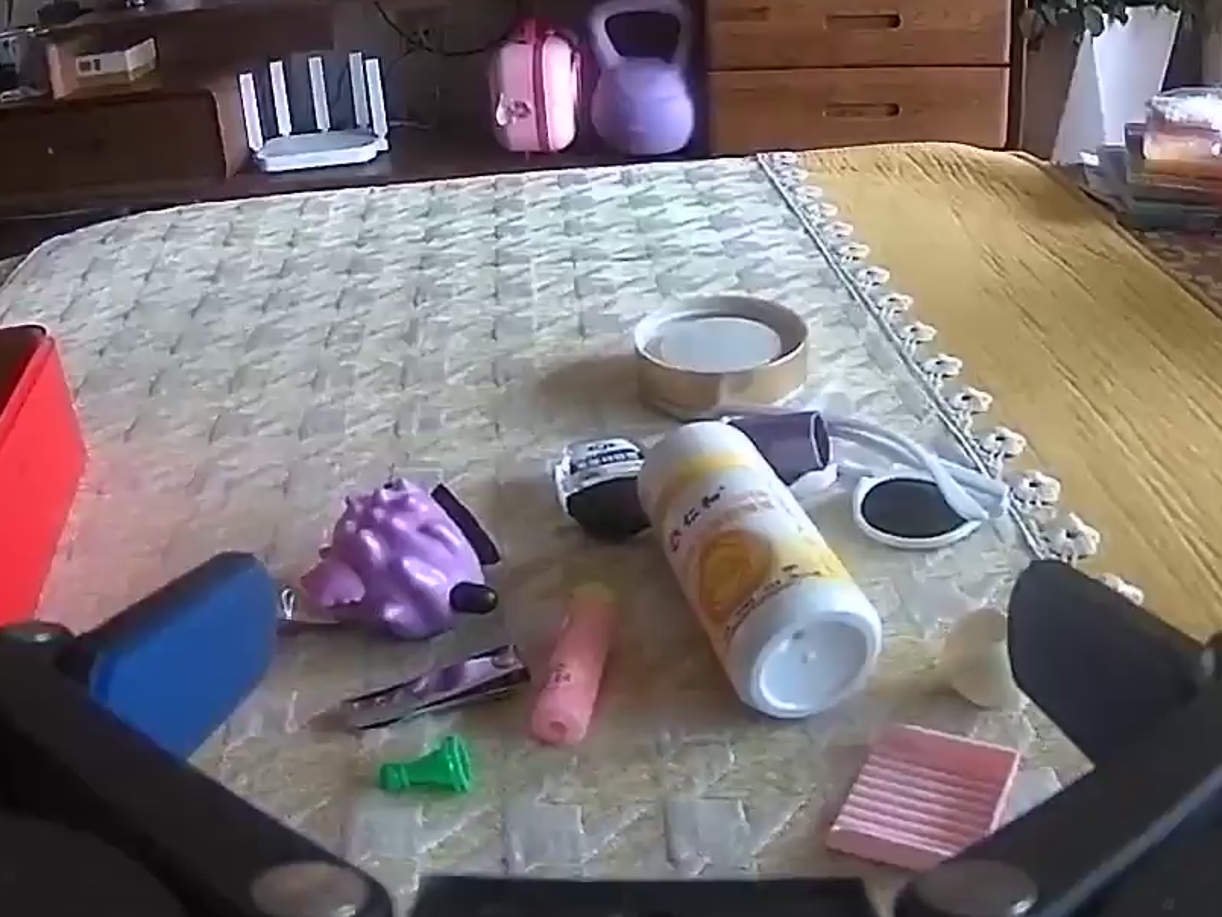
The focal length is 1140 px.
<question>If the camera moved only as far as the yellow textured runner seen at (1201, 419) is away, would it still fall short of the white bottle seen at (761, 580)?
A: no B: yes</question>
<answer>A</answer>
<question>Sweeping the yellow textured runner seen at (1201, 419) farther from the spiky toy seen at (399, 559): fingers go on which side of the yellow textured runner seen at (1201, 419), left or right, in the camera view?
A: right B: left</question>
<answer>B</answer>
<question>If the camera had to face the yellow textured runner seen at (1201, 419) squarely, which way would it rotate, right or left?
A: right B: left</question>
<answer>A</answer>
